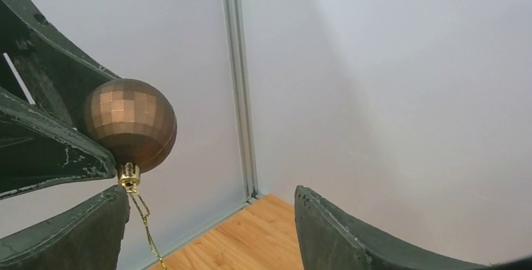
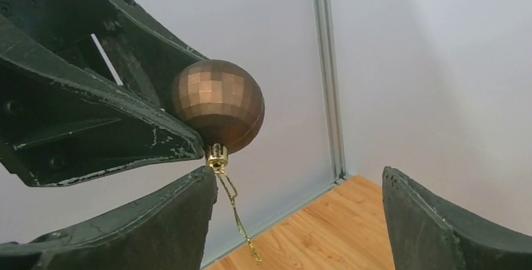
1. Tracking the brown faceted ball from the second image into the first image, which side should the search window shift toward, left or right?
Left.
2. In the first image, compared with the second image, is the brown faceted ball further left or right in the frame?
Left.
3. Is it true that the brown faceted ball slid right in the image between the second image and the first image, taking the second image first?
No.
